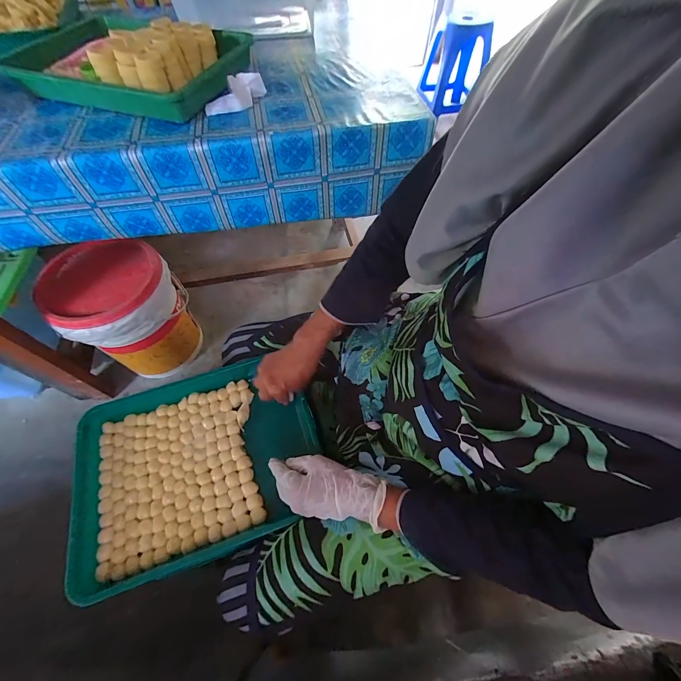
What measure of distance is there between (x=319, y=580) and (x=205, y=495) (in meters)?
0.206

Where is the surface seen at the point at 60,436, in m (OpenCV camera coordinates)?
(-0.884, 0.304, 0.976)

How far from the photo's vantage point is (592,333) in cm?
17.2

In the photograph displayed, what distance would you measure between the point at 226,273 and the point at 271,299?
0.198m

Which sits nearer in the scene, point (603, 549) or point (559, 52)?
point (559, 52)

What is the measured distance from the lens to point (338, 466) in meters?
0.402

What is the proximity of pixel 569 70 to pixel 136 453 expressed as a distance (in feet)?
2.103

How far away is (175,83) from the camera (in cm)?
50.9

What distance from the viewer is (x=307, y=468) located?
1.323ft

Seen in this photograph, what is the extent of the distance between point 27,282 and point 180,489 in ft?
3.252

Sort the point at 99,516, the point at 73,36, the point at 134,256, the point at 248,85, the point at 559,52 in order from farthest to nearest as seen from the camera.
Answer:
1. the point at 134,256
2. the point at 73,36
3. the point at 248,85
4. the point at 99,516
5. the point at 559,52

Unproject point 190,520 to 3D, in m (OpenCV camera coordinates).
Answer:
(-0.219, 0.262, 0.451)

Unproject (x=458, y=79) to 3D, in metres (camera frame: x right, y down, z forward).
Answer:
(0.652, -1.441, 1.707)

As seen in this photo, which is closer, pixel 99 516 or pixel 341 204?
pixel 99 516

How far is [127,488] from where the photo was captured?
471 mm

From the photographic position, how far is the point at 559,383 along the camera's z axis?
17.5cm

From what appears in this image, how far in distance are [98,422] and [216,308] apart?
70.7cm

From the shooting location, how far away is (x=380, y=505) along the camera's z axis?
1.183 feet

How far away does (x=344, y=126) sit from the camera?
0.481 m

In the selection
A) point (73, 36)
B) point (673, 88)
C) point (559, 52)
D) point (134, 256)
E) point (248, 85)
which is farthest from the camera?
point (134, 256)

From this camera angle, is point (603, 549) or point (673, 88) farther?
point (603, 549)

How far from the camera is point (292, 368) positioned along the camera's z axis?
0.462 metres

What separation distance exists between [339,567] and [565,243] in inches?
16.11
